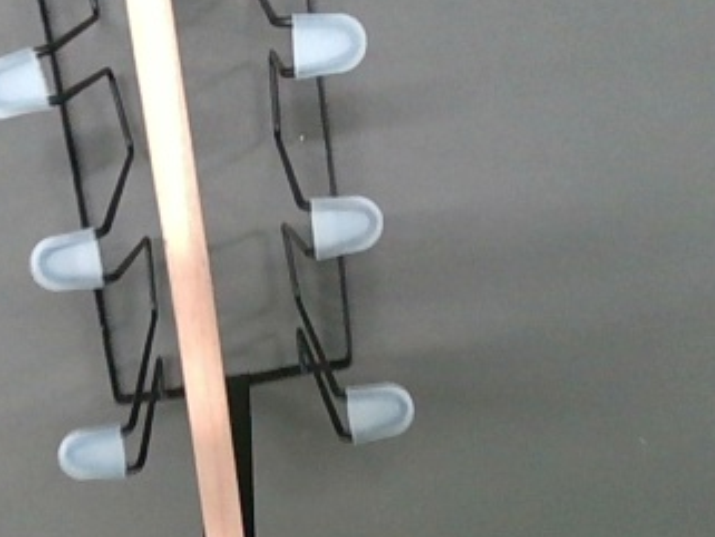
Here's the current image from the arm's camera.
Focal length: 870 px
From the camera's point of view, is the point at 206,442 or the point at 154,515 farther away?
Answer:
The point at 154,515
Measure the point at 540,275 to the point at 206,442, straight line. Don't use digits.
Answer:
Two hundred forty-nine millimetres
Now determine: the point at 500,190 or the point at 170,159, which is farther from the camera?
Answer:
The point at 500,190
Distance from the point at 500,190 to the point at 522,384? Don't use digits.
Answer:
One hundred ten millimetres
Of the point at 174,96 and the point at 522,384, which sits deeper in the scene?
Answer:
The point at 522,384
If I drew a straight line from the point at 170,159 to the point at 154,515, how long would it be? Don't use digits.
Answer:
Two hundred eighty-six millimetres
